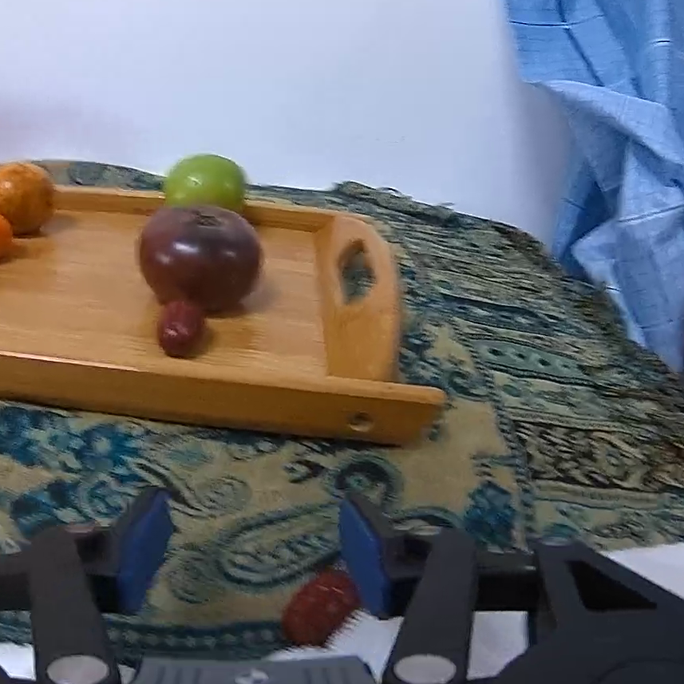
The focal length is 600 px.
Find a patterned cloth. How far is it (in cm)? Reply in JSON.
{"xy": [564, 429], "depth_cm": 26.3}
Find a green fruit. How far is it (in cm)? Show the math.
Location: (201, 178)
Edges: (166, 177), (246, 184)
Size in the image = √((246 - 166)² + (184 - 177)²) = 80 px
Physical size ≈ 5.5 cm
Depth = focal length · physical size / size in the image = 600 · 5.5 / 80 = 41.2 cm
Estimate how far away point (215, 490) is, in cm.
21.2
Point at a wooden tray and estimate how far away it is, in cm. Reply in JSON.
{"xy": [59, 322], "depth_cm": 28.4}
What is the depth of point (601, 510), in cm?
21.6
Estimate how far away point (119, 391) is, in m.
0.23
